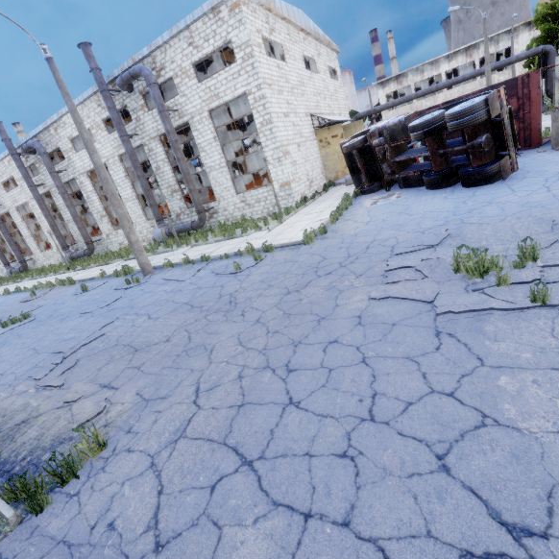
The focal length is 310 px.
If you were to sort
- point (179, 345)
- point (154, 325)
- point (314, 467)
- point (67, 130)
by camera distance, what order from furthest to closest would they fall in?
point (67, 130)
point (154, 325)
point (179, 345)
point (314, 467)

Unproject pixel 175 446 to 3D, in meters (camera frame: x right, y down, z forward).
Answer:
(-1.25, 1.99, 3.68)

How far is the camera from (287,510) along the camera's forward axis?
2.64 m

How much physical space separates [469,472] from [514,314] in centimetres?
247

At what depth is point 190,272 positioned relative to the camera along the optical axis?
38.2 feet

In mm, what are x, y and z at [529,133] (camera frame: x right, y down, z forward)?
(11153, -6506, 13837)

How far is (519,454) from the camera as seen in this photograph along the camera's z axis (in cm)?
253

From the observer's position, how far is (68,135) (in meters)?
23.9

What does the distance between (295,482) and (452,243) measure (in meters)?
6.03

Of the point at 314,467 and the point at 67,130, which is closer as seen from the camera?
the point at 314,467

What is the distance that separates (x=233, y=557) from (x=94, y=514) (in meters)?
1.70

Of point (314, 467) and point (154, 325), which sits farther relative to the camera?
point (154, 325)

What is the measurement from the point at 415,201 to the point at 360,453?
10585 mm

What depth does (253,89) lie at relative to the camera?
1663 centimetres

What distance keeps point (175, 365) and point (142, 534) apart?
283cm

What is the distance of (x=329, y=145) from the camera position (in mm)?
23400

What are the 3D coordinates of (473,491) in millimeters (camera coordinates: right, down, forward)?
(1464, 1603, 2386)

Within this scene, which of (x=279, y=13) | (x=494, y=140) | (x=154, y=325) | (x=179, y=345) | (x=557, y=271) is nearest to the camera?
(x=557, y=271)

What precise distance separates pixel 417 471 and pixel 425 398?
837 millimetres

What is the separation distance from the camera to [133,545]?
2.74 meters

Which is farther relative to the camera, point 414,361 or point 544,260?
point 544,260

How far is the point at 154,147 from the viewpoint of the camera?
21.0 metres

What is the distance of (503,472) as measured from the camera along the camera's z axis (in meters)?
2.45
